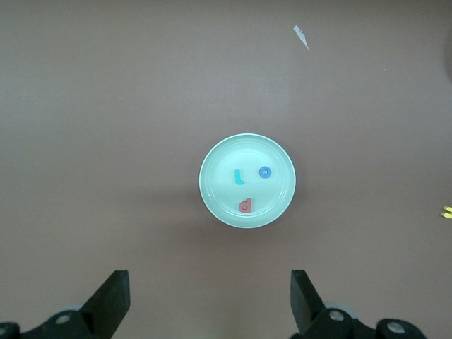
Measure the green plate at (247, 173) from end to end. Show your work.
True size ~ 19.6 cm
Edges: (199, 180), (295, 180)
Apparent size = 295 - 199 = 96 px
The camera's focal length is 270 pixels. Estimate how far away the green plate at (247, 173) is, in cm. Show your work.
Depth = focal length * true size / apparent size = 270 * 19.6 / 96 = 55.1 cm
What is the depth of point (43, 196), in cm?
60.0
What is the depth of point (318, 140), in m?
0.57
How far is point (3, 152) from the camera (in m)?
0.59
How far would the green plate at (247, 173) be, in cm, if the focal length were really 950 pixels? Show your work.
Depth = focal length * true size / apparent size = 950 * 19.6 / 96 = 194.0 cm
